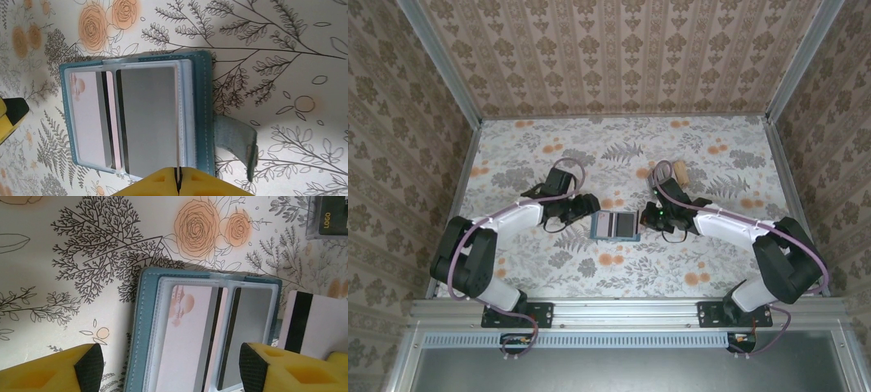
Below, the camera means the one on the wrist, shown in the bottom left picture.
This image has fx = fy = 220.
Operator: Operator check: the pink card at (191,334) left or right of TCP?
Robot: right
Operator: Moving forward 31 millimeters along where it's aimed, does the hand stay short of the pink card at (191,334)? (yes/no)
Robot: Yes
